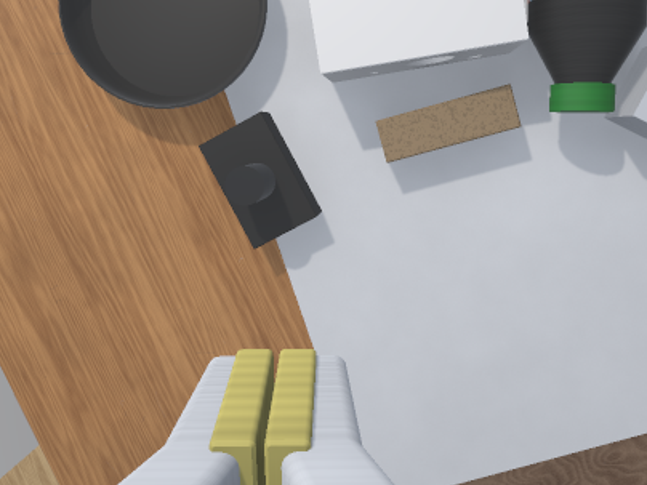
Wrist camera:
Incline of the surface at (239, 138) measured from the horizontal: 0 degrees
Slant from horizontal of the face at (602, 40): 29 degrees
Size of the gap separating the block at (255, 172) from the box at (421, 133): 1.8 in
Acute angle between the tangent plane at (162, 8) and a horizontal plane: 0 degrees
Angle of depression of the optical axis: 78 degrees
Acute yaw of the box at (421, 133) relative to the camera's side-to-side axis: 16 degrees
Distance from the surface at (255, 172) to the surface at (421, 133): 3.4 in
